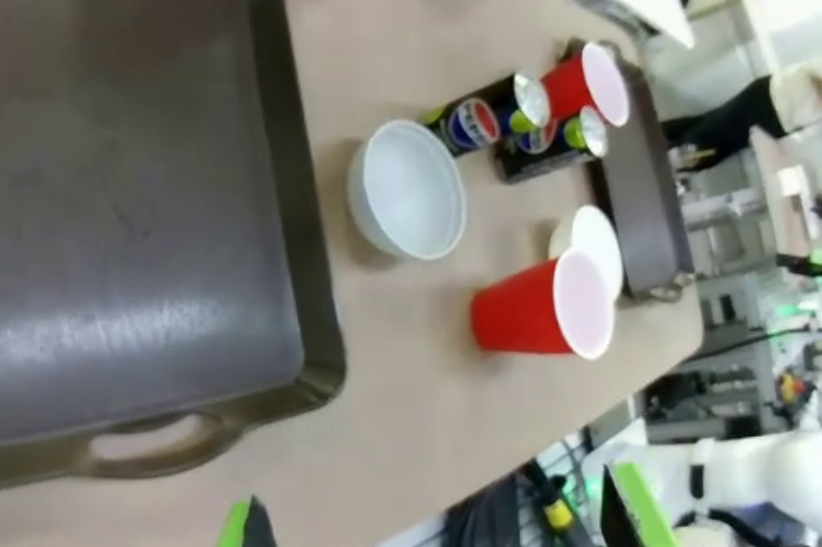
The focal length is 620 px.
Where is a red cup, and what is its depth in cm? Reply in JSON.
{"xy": [554, 306], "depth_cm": 49.8}
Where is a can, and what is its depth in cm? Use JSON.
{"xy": [508, 106], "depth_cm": 56.1}
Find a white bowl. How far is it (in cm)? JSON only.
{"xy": [406, 196], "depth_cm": 54.5}
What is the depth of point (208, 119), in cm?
42.6
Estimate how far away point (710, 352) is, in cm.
240.0
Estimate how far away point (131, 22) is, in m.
0.391
